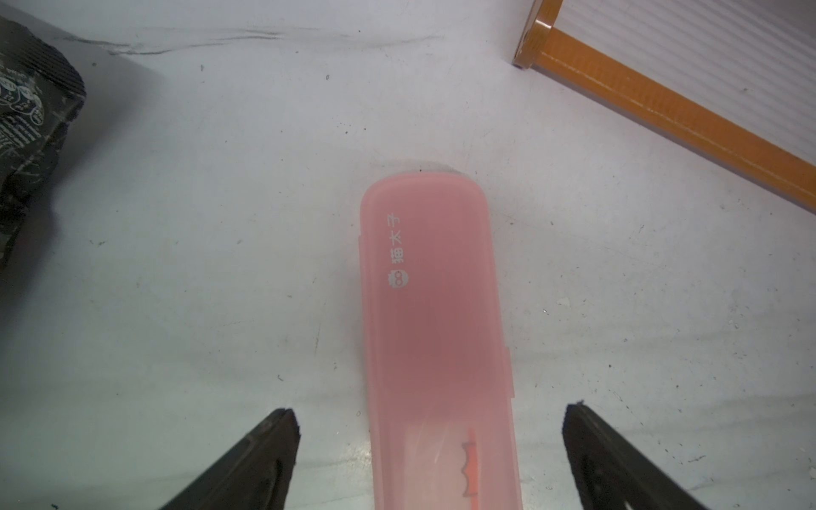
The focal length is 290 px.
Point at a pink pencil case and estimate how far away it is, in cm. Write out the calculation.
Pixel: (432, 331)
Endpoints: (365, 349), (503, 338)
Size in the image = √((503 − 365)² + (349 − 338)²) = 138 px
Actual size ≈ 8.0 cm
Depth = focal length × actual size ÷ size in the image = 290 × 8.0 ÷ 138 = 16.8 cm
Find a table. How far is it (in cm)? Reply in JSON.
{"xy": [177, 221], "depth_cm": 15.5}
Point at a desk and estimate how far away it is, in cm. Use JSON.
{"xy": [221, 264], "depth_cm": 15.5}
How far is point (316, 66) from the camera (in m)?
0.176
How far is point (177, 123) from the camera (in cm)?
16.1
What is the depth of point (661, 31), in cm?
21.0
